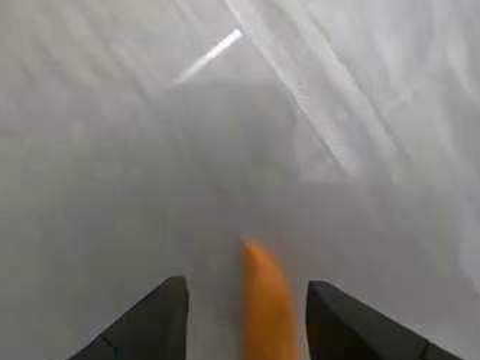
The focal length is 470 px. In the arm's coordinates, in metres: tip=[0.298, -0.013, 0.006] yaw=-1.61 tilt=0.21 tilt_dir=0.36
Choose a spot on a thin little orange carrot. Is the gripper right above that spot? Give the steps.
Thin little orange carrot: at (263, 347)
Going straight down, the gripper lands at: (251, 291)
Gap right in the image ≈ 0.004 m
Gap up in the image ≈ -0.013 m
Image right, in the arm's axes = (cos(yaw), sin(yaw)) = (cos(-1.61), sin(-1.61)) = (-0.039, -0.999)
Image up, in the arm's axes = (-sin(yaw), cos(yaw)) = (0.999, -0.039)
Move = gap right × image right + gap up × image up = 0.004 × (-0.039, -0.999) + (-0.013) × (0.999, -0.039) = (-0.013, -0.003) m
Goal = tip + move = (0.298, -0.013) + (-0.013, -0.003) = (0.285, -0.016) m
Distance to move = √((-0.013)² + (-0.003)²) = 0.013 m
Lined up (within 0.02 m)? 0.013 < 0.02, so yes
